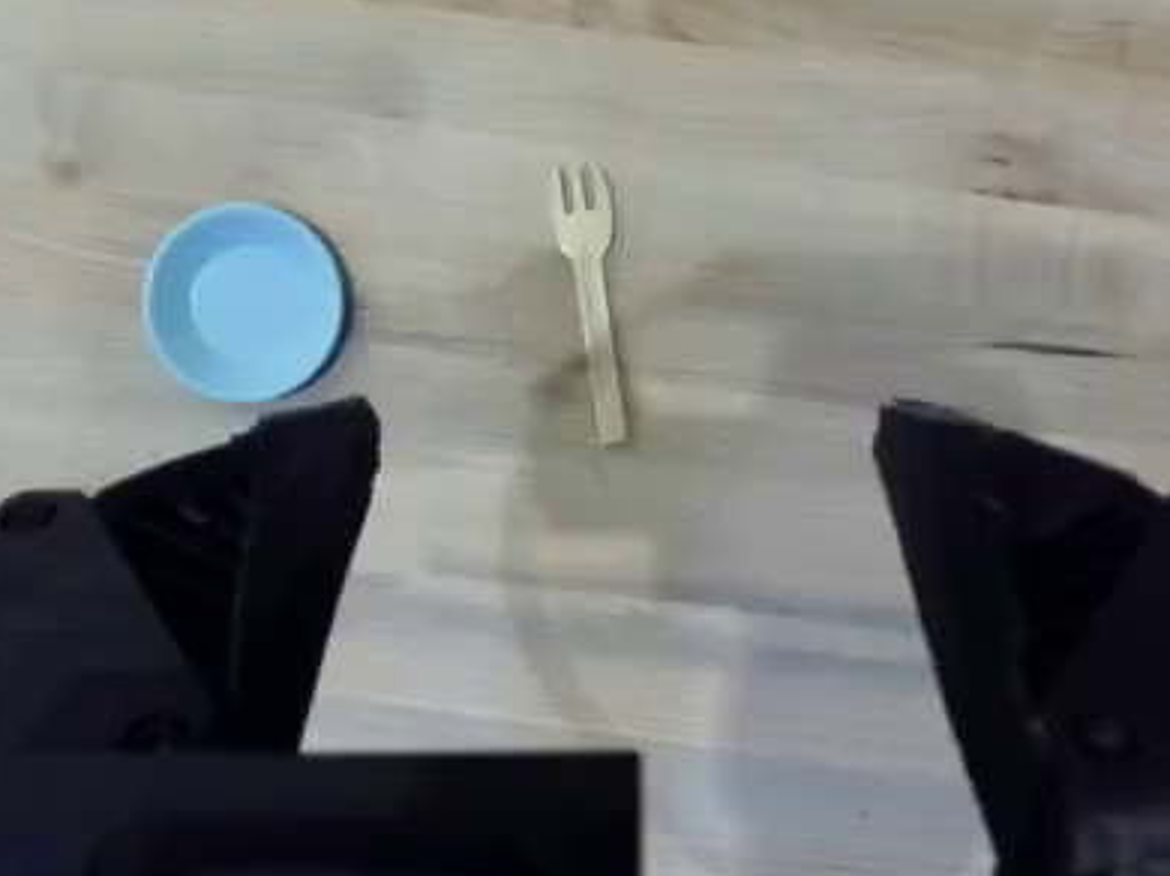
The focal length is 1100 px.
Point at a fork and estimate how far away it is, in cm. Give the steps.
Pixel: (595, 301)
Edge pixels: (581, 162), (598, 441)
Apparent size = sqrt((598 - 581)^2 + (441 - 162)^2) = 280 px
Actual size ≈ 11.2 cm
Distance from the camera = focal length * actual size / apparent size = 1100 * 11.2 / 280 = 44.0 cm
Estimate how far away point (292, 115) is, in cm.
44.1
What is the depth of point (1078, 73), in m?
0.443
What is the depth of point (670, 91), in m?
0.442
